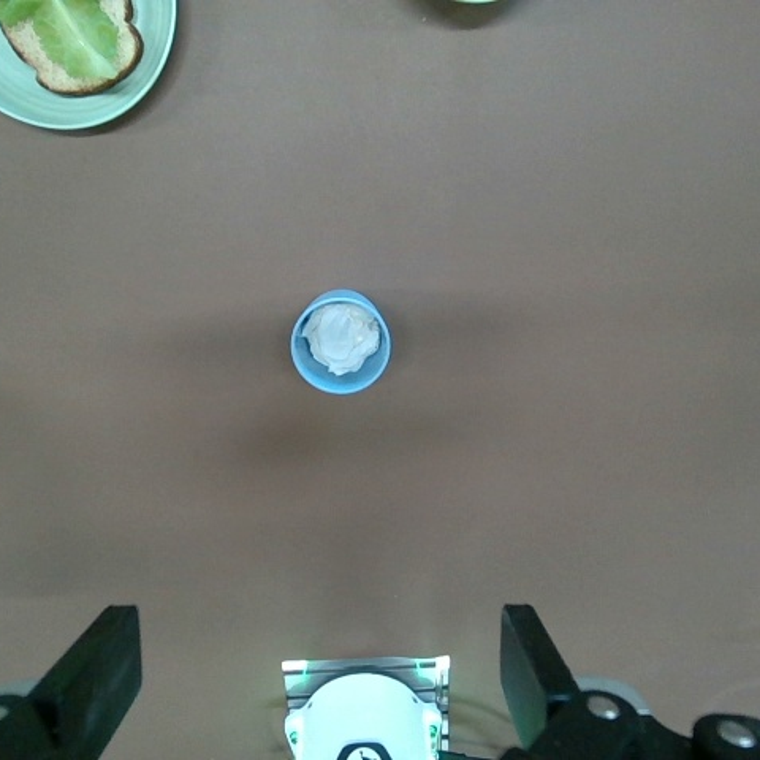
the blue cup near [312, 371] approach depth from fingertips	36.6 cm.
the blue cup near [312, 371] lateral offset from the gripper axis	Left 3.2 cm.
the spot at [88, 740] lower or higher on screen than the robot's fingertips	Lower.
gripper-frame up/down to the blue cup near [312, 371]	Up 4.4 cm.
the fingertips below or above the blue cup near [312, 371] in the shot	Below.
